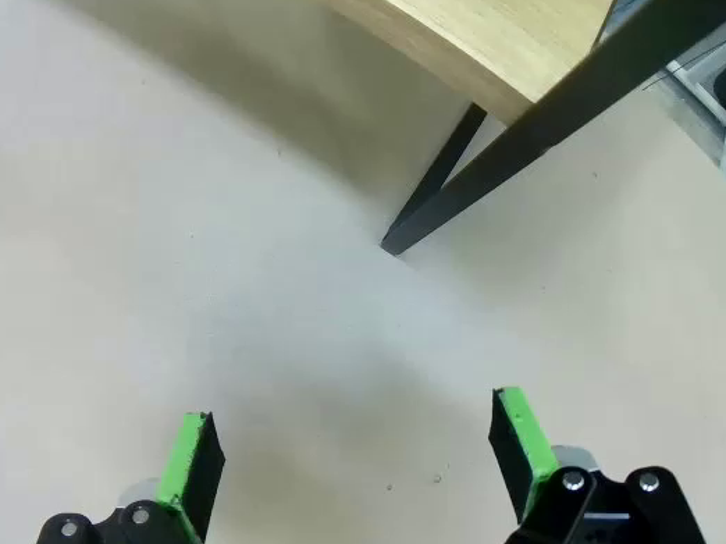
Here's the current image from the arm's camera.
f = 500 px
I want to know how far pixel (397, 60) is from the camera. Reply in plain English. The scene depth at pixel (397, 60) is 28.5 centimeters.
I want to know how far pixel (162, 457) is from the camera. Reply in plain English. The scene depth at pixel (162, 457) is 23.2 centimeters.
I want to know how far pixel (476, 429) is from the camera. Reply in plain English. The scene depth at pixel (476, 429) is 26.2 centimeters.
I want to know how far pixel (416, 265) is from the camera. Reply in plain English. The scene depth at pixel (416, 265) is 26.9 centimeters.
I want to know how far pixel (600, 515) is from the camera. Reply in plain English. The scene depth at pixel (600, 515) is 8.3 centimeters.
